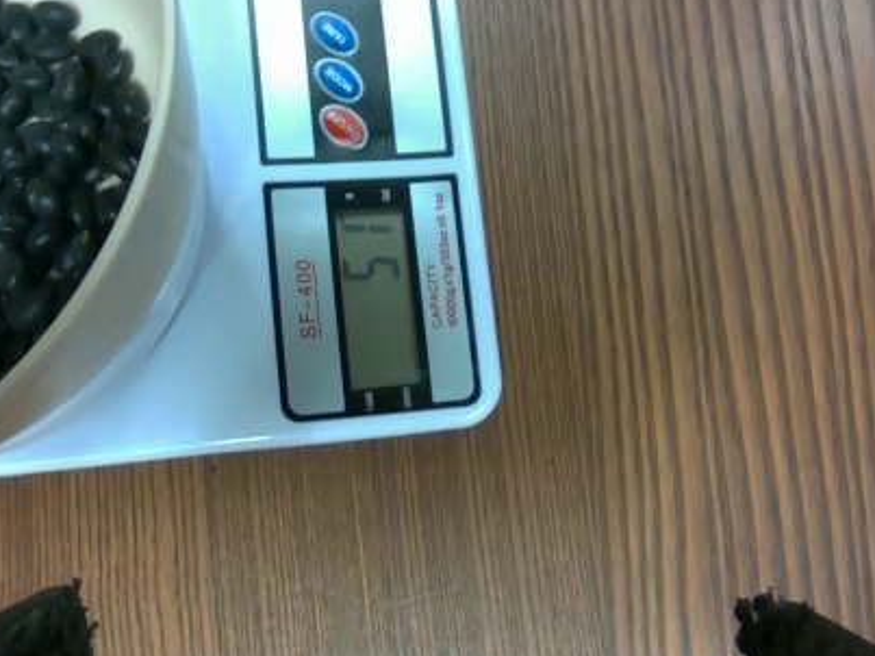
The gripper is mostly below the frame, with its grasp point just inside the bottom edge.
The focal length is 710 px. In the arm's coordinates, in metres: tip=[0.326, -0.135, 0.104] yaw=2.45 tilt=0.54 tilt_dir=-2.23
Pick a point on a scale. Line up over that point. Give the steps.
Scale: at (318, 342)
Going straight down, the gripper lands at: (437, 522)
Gap right in the picture ≈ -0.034 m
Gap up in the picture ≈ 0.052 m
Picture right, in the arm's axes = (cos(yaw), sin(yaw)) = (cos(2.45), sin(2.45)) = (-0.770, 0.638)
Picture up, in the arm's axes = (-sin(yaw), cos(yaw)) = (-0.638, -0.770)
Move = gap right × picture right + gap up × picture up = -0.034 × (-0.770, 0.638) + 0.052 × (-0.638, -0.770) = (-0.007, -0.062) m
New position = tip + move = (0.326, -0.135) + (-0.007, -0.062) = (0.319, -0.197) m
Length of the move = √((-0.007)² + (-0.062)²) = 0.062 m
Lined up to begin with (within 0.02 m)? 0.062 ≥ 0.02, so no
